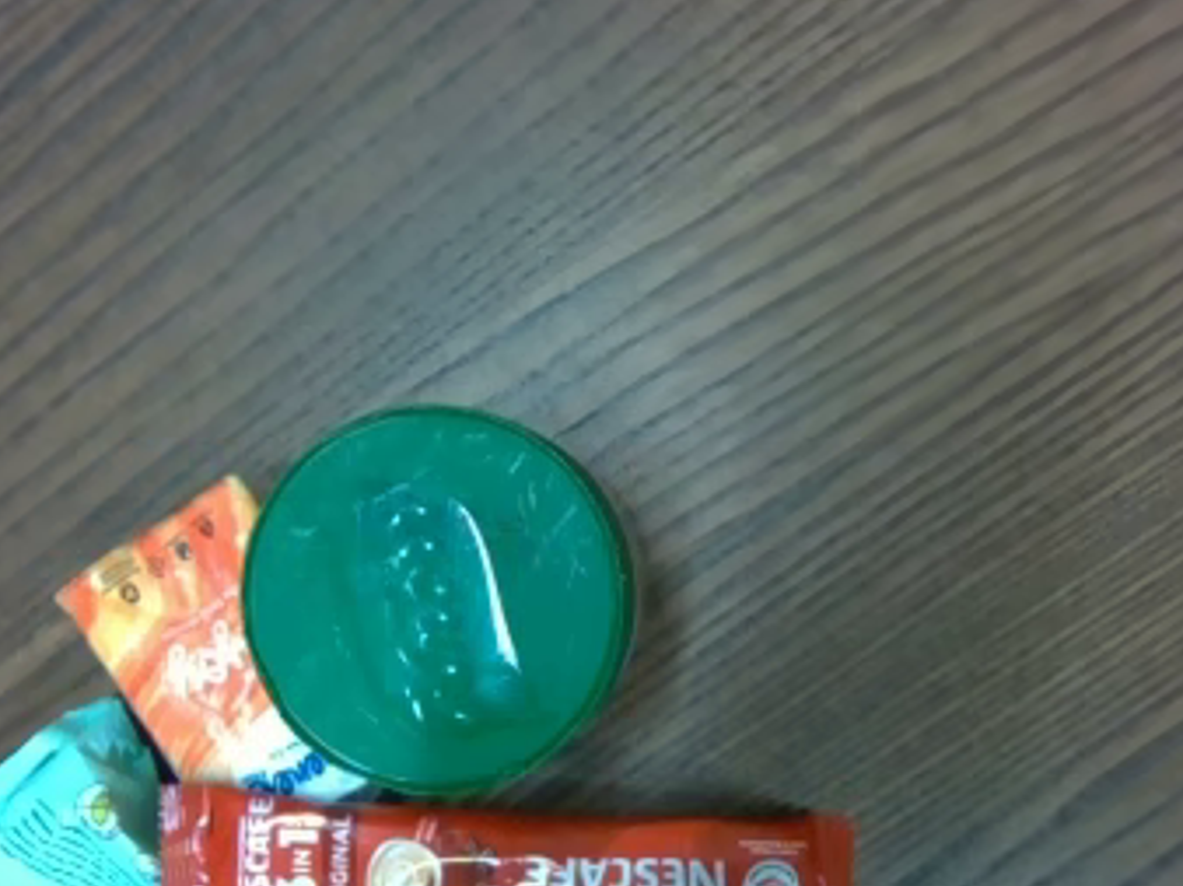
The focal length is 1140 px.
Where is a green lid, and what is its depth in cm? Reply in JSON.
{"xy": [439, 597], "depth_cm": 19.3}
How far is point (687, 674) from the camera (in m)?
0.274
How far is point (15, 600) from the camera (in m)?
0.281
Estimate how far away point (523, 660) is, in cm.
19.2
